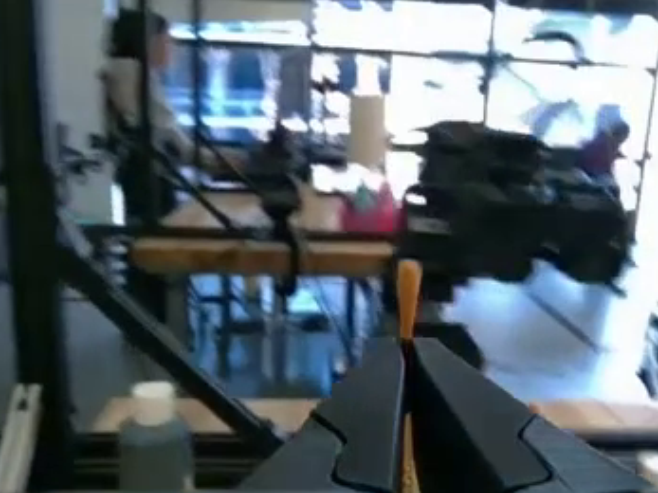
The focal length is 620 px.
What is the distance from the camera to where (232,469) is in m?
0.583

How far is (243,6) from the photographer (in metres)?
3.998

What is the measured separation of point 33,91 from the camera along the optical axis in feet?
1.592

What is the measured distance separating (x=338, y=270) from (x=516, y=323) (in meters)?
1.951

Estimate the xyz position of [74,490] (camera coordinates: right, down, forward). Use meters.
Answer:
(-0.235, 0.226, 0.575)

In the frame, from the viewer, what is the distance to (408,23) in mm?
3896

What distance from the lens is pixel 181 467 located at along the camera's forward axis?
0.424 m

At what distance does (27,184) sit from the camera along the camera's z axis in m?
0.503

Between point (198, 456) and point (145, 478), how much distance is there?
0.647 feet

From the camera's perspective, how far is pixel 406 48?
12.917 feet

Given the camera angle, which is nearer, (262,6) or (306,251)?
(306,251)

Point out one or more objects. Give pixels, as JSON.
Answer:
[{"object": "thin dark-handled brush", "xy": [406, 292]}]

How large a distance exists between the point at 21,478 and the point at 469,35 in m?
3.865

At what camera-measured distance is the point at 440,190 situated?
42.9 centimetres

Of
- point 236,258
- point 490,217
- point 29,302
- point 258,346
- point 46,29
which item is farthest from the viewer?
point 258,346

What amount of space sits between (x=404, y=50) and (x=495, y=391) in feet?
13.346

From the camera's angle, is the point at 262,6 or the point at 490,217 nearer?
the point at 490,217

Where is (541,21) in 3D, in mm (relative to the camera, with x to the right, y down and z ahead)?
(1366, -1442, 3933)
